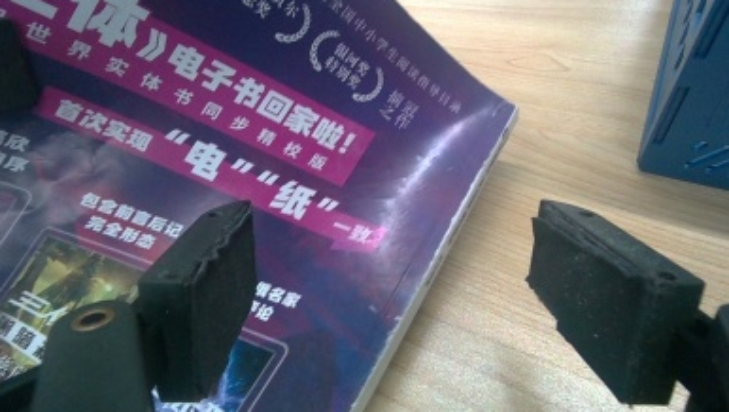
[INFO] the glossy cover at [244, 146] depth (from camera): 134 mm
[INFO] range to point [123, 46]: 114 mm
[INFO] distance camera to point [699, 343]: 60 mm
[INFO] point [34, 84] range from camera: 116 mm
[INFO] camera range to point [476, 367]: 128 mm
